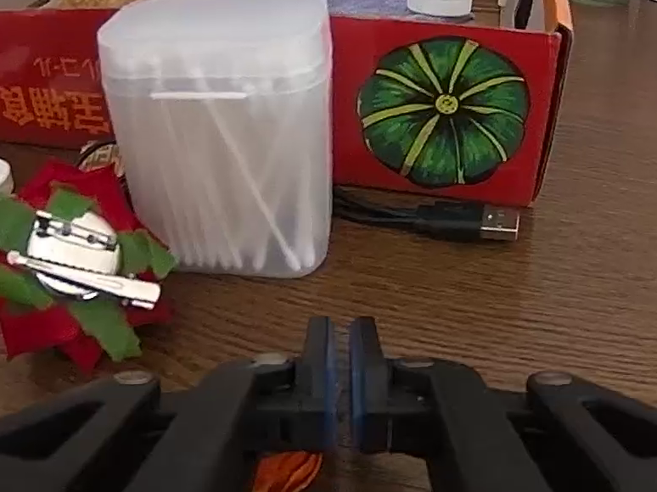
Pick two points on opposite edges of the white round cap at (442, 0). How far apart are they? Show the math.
Actual span ≈ 3.0 cm
Edges: (407, 0), (472, 0)
Span in pixels = 472 − 407 = 65 px
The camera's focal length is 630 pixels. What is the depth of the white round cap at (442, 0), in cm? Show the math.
Depth = focal length × actual span / span in pixels = 630 × 3.0 / 65 = 29.1 cm
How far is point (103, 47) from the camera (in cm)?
16.9
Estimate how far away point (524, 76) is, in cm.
20.2
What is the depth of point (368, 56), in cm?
21.1
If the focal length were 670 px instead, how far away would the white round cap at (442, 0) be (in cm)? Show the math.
Depth = focal length × actual span / span in pixels = 670 × 3.0 / 65 = 30.9 cm
